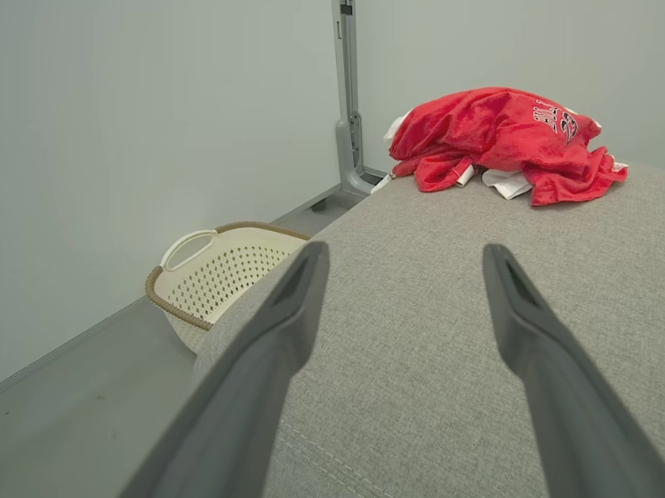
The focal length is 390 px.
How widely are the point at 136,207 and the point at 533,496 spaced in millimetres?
663

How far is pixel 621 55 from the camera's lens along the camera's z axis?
0.598 m

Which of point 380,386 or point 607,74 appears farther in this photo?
point 607,74

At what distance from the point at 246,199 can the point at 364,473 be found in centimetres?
67.8

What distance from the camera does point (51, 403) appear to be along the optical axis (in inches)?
26.86

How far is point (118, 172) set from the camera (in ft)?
2.063

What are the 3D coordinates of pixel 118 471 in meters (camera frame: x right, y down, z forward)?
(-0.291, 0.307, 0.581)

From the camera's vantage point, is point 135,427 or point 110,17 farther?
point 135,427

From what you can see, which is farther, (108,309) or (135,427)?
(108,309)

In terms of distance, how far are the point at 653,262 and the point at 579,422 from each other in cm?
29.5

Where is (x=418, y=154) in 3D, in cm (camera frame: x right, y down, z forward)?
(10.2, -11.1, 44.3)

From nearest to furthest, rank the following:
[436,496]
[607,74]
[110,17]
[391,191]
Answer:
[436,496] → [391,191] → [110,17] → [607,74]

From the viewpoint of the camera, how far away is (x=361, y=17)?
90.5 centimetres

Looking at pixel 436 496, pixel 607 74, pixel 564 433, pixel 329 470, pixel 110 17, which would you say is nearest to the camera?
pixel 564 433

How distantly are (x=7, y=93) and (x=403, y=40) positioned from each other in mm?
722

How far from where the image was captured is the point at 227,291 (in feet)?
2.648

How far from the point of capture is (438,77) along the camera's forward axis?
85.0 centimetres

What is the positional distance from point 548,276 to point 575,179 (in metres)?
0.145

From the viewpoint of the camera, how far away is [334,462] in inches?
8.75

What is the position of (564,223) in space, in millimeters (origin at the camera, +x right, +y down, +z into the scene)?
(206, -22, 317)

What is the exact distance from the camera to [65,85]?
545mm

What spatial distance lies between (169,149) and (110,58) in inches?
5.91

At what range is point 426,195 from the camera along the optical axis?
39.8cm
